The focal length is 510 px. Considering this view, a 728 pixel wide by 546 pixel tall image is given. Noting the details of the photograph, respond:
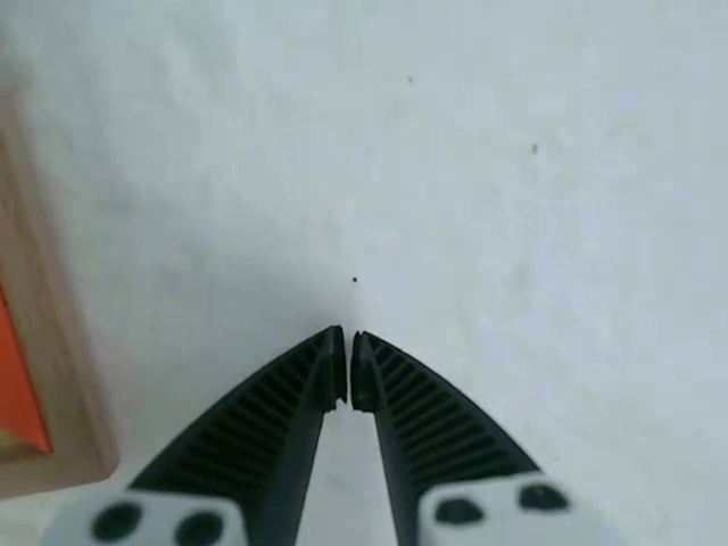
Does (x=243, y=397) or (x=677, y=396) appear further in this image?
(x=677, y=396)

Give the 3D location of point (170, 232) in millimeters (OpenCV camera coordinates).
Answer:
(-49, -10, 120)

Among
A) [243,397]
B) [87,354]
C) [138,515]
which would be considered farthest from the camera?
[87,354]

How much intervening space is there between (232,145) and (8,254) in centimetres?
5.3

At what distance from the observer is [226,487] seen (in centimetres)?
8.3

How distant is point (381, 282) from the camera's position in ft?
0.41

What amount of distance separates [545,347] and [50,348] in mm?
117

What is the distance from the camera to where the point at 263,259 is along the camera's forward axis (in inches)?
4.83

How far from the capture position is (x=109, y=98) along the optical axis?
11.4cm

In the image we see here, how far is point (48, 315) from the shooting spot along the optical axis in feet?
0.37

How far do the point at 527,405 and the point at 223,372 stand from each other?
78mm

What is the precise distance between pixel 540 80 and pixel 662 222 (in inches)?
1.82

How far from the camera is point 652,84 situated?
0.391 ft

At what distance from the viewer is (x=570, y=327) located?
0.13 metres

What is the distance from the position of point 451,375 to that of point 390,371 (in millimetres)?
28

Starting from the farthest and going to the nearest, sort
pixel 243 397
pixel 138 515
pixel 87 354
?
pixel 87 354 > pixel 243 397 > pixel 138 515

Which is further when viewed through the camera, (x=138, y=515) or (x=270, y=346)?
(x=270, y=346)

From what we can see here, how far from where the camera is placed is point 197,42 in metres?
0.11

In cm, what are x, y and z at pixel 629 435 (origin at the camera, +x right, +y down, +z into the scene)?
(6.7, 4.3, 13.7)

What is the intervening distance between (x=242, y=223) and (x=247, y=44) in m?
0.04

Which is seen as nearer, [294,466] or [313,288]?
[294,466]

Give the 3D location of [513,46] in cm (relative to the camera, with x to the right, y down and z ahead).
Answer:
(3.1, -5.1, 11.6)

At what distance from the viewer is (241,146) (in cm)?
11.7
